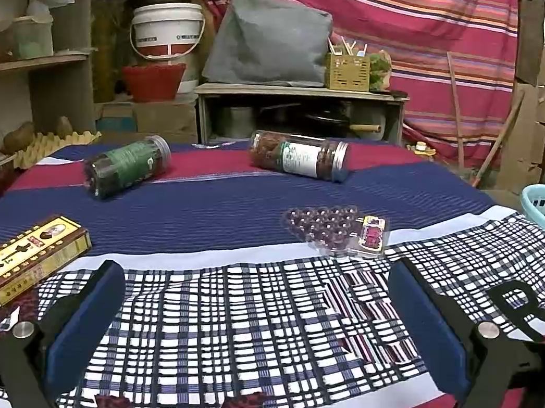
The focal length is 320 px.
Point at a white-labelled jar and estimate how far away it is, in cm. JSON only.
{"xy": [299, 155], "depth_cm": 45.4}
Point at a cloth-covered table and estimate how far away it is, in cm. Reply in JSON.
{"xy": [256, 336], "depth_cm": 19.9}
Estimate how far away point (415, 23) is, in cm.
133.0
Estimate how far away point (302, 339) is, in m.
0.195
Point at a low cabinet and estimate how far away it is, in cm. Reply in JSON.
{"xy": [299, 109], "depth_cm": 122.6}
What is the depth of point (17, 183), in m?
0.425
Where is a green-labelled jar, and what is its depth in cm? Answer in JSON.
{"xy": [126, 165], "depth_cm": 41.0}
